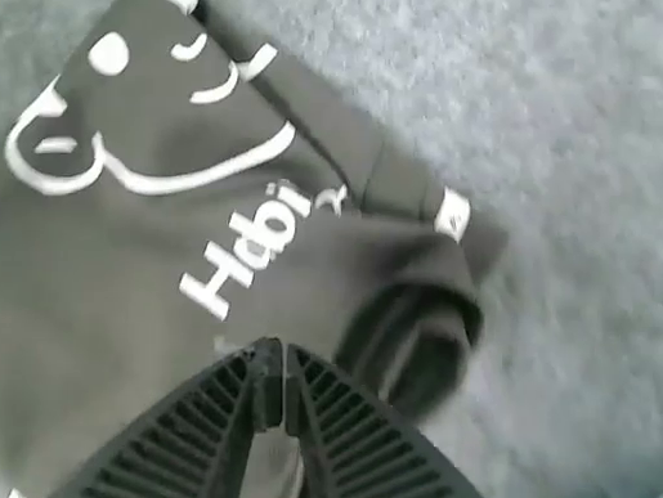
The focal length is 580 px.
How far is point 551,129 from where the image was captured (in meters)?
0.221

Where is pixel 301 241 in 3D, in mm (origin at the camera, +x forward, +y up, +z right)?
(199, 3, -10)

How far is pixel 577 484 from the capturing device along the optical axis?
0.766 feet

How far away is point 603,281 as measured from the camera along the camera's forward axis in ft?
0.747

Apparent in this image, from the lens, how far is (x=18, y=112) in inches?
7.84

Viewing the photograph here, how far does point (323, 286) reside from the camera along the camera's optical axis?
0.655ft

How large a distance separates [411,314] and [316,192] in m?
0.055

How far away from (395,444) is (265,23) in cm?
16.0

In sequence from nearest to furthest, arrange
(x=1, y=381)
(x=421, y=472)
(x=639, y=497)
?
(x=421, y=472), (x=1, y=381), (x=639, y=497)

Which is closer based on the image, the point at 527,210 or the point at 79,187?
the point at 79,187

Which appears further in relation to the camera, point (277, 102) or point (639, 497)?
point (639, 497)

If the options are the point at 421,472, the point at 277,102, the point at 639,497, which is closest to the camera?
the point at 421,472

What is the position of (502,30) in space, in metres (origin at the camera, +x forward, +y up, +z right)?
(0.216, 0.080, 0.063)

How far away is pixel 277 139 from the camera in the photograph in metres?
0.199

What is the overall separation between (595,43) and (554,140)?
0.039 meters

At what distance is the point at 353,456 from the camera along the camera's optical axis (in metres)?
0.095

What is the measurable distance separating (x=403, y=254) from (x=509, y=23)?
94mm

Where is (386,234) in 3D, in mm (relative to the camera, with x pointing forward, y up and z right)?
(203, 5, 19)

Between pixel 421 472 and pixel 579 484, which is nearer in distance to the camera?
pixel 421 472

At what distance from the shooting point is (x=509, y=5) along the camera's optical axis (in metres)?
0.215

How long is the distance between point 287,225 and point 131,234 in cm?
5.2

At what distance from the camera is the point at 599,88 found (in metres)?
0.222

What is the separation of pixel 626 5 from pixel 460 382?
0.505 feet
